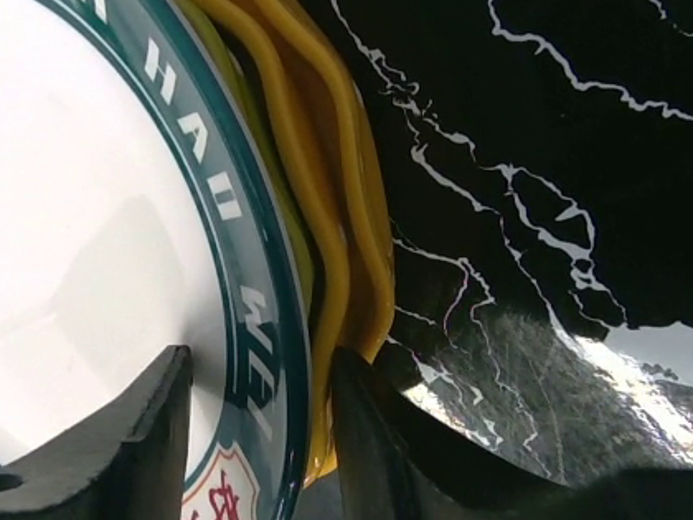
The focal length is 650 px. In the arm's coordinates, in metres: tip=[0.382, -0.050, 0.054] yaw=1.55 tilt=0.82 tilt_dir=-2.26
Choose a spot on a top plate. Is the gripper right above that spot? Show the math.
Top plate: pixel (15, 205)
Going straight down, the gripper lands at: (261, 362)
Gap right in the image ≈ -0.074 m
Gap up in the image ≈ 0.027 m
Image right, in the arm's axes = (cos(yaw), sin(yaw)) = (cos(1.55), sin(1.55)) = (0.021, 1.000)
Image up, in the arm's axes = (-sin(yaw), cos(yaw)) = (-1.000, 0.021)
Move = gap right × image right + gap up × image up = -0.074 × (0.021, 1.000) + 0.027 × (-1.000, 0.021) = (-0.029, -0.073) m
Target = tip + move = (0.382, -0.050) + (-0.029, -0.073) = (0.353, -0.123) m
Distance to move = √((-0.029)² + (-0.073)²) = 0.079 m
Lined up (within 0.02 m)? 0.079 ≥ 0.02, so no
